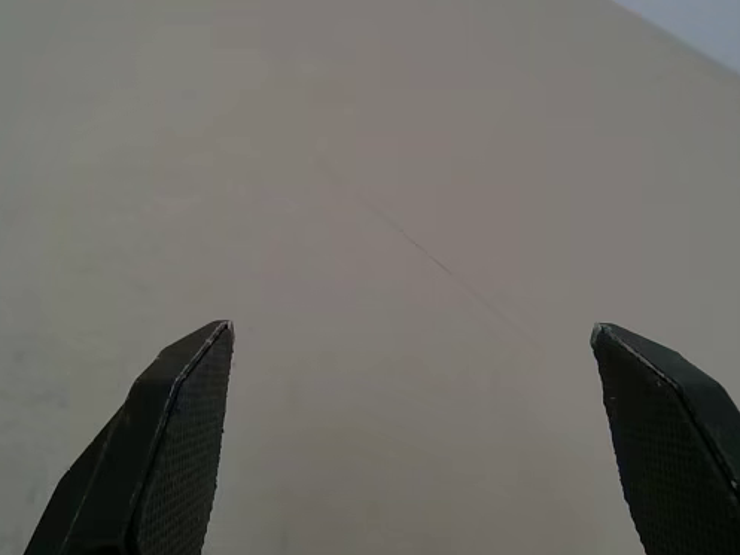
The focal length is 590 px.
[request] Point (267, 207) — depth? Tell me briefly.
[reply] About 235 mm from the camera.
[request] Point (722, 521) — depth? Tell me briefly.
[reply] About 69 mm from the camera.
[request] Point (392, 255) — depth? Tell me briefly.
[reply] About 234 mm from the camera.
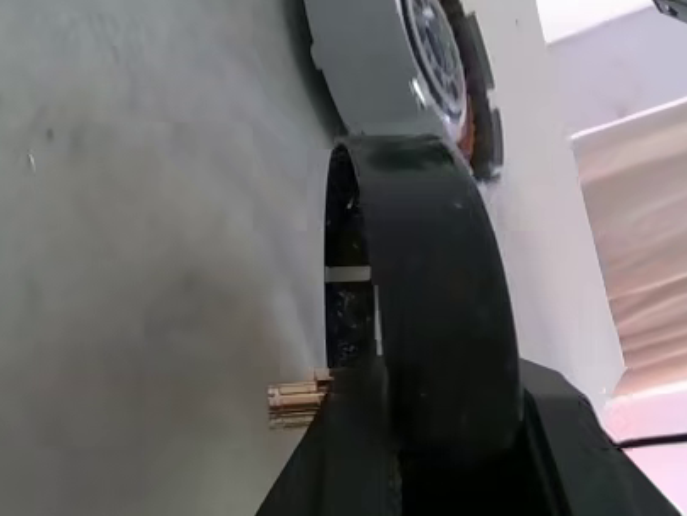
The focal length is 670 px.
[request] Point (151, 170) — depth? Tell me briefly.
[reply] About 127 mm from the camera.
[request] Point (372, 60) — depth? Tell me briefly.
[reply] About 180 mm from the camera.
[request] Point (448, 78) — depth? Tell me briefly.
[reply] About 206 mm from the camera.
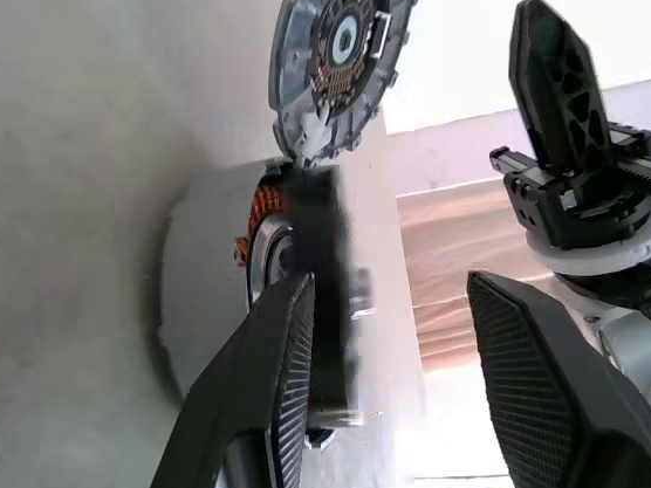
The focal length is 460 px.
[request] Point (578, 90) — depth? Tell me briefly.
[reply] About 172 mm from the camera.
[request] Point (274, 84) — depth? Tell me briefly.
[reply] About 129 mm from the camera.
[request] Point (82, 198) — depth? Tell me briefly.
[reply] About 116 mm from the camera.
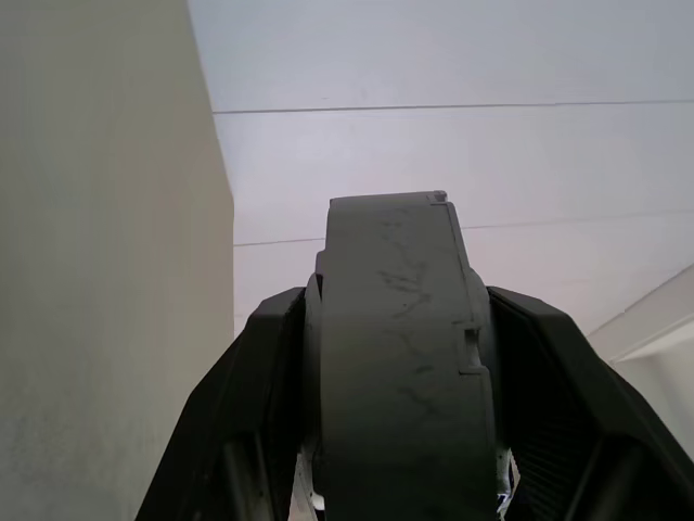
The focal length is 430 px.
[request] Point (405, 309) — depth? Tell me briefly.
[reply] About 80 mm from the camera.
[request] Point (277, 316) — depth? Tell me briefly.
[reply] About 81 mm from the camera.
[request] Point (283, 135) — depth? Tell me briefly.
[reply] About 701 mm from the camera.
